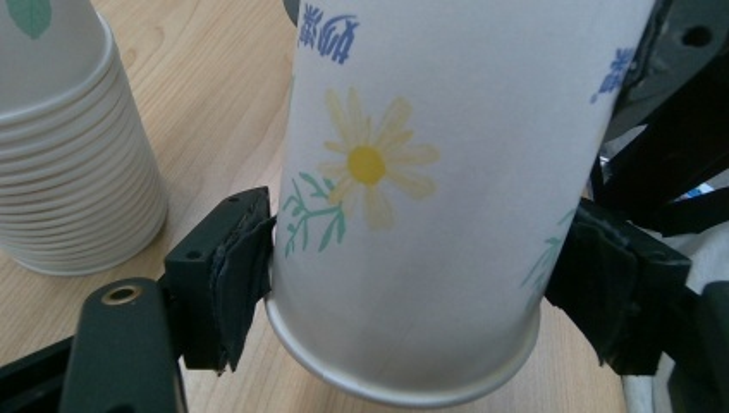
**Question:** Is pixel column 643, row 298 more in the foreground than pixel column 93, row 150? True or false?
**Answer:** true

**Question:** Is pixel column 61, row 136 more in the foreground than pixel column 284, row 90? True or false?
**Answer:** true

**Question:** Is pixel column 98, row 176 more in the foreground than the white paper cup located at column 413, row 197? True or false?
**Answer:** false

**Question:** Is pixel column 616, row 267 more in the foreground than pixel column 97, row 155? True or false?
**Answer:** true

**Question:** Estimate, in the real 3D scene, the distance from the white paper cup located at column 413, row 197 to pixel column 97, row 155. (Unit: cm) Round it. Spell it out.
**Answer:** thirteen centimetres

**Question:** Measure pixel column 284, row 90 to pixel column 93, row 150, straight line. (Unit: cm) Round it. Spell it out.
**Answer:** sixteen centimetres

